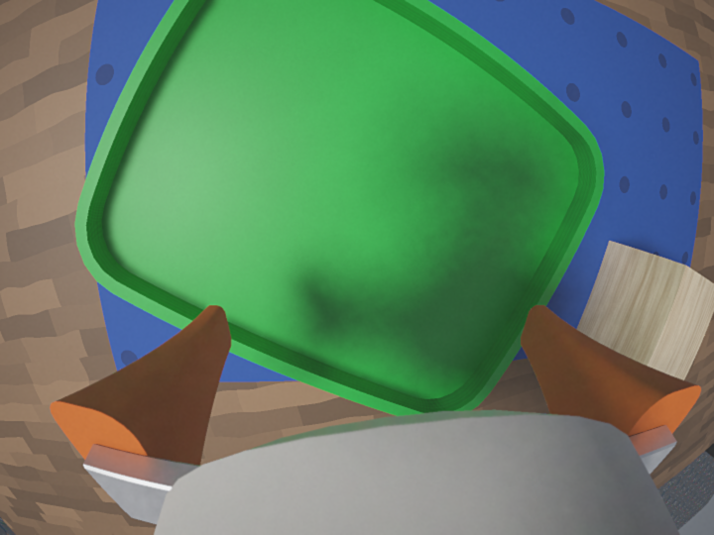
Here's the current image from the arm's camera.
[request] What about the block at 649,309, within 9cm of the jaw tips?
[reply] no
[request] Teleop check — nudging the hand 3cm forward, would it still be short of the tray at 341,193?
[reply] yes
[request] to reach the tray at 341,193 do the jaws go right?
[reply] no
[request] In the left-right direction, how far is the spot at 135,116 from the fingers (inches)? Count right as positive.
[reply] -3.9
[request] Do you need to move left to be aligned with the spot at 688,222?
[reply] no
